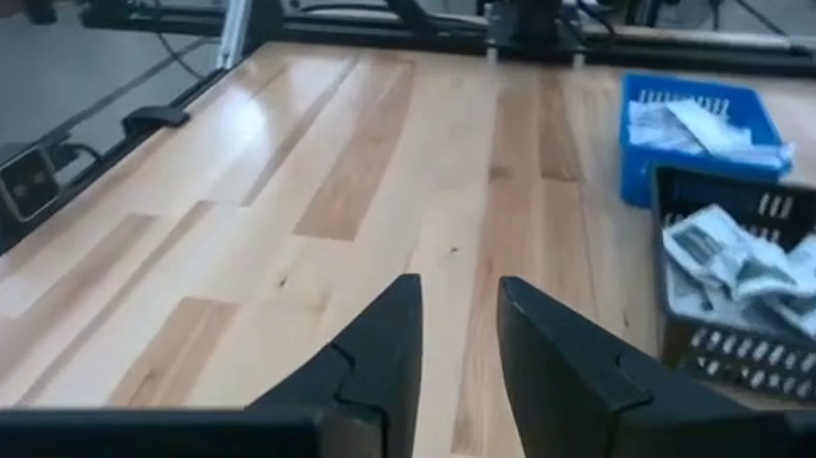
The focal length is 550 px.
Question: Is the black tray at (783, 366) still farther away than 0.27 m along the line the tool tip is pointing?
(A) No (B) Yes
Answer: (A) No

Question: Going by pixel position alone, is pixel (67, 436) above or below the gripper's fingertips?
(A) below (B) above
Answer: (A) below

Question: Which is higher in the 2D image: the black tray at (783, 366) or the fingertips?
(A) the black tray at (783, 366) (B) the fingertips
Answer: (B) the fingertips

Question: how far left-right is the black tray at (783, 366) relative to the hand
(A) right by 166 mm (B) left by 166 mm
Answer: (A) right by 166 mm

